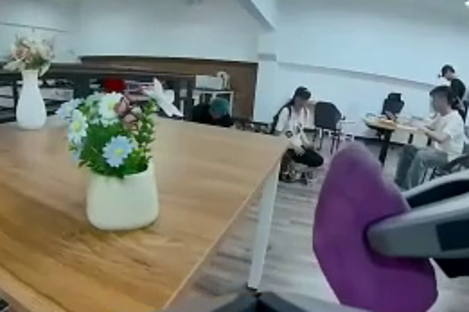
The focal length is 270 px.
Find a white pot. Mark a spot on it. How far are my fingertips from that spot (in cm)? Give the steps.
Where the fingertips would meet: pixel (265, 278), depth ≈ 11.0 cm
White pot: pixel (119, 205), depth ≈ 32.1 cm
Forward = object depth − fingertip depth = 32.1 − 11.0 = 21.1 cm
Right of the fingertips ≈ -16.8 cm
Down from the fingertips ≈ 1.2 cm
Straight-line distance = √(forward² + right² + down²) = √(21.1² + (-16.8)² + 1.2²) = 27.0 cm
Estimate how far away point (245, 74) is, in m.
5.233
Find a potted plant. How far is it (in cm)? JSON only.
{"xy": [31, 54], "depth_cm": 70.3}
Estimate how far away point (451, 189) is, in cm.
19.0
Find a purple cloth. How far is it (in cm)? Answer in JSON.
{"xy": [398, 287], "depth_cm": 16.7}
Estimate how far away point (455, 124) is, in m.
2.274
